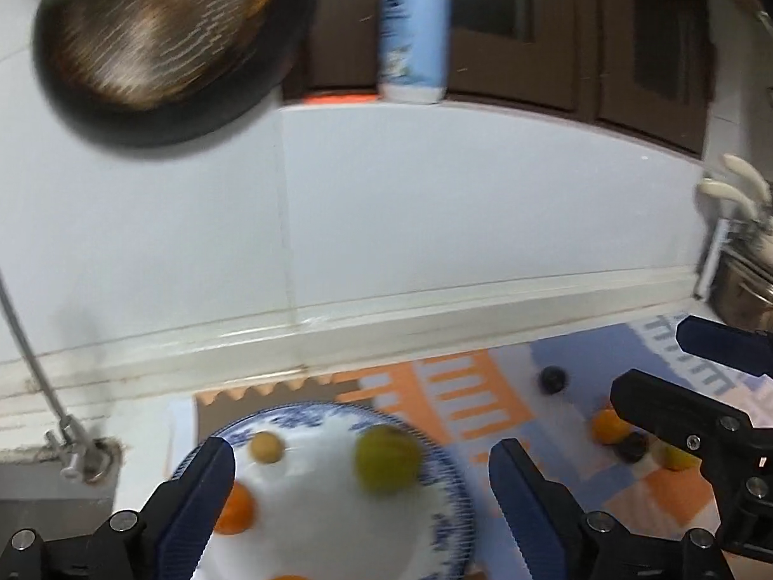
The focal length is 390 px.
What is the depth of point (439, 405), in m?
0.342
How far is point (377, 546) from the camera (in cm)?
22.9
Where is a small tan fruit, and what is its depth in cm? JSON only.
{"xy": [265, 447], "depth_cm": 28.1}
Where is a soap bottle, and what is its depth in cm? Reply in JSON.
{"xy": [413, 18], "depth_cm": 24.3}
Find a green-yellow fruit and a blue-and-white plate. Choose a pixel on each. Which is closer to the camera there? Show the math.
Green-yellow fruit: at (386, 465), depth ~ 24.7 cm
Blue-and-white plate: at (449, 548), depth ~ 21.9 cm
Depths: 21.9 < 24.7
Answer: blue-and-white plate
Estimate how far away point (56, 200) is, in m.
0.240
